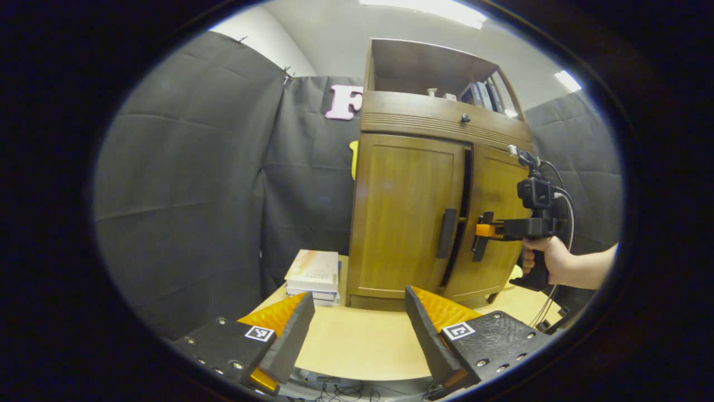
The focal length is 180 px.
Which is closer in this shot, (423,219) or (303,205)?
(423,219)

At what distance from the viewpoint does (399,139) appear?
437 millimetres

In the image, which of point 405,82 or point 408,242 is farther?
point 405,82

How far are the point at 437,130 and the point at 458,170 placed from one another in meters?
0.14

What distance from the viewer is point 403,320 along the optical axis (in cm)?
47.8

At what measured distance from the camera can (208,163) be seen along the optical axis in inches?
22.97

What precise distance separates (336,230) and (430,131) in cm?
80.8

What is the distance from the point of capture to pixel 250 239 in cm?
80.5

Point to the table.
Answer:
[362,346]

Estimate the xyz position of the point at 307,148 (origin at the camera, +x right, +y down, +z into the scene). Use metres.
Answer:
(-0.289, -0.376, 1.003)

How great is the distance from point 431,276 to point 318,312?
409mm

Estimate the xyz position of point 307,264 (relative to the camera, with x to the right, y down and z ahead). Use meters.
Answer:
(-0.189, 0.270, 0.644)

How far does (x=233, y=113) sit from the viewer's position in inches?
25.60

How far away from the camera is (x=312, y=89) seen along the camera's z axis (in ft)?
3.24

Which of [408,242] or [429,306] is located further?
[408,242]

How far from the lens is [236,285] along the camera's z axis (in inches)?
26.43

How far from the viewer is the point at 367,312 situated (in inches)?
21.09

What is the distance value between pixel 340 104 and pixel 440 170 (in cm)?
91.7
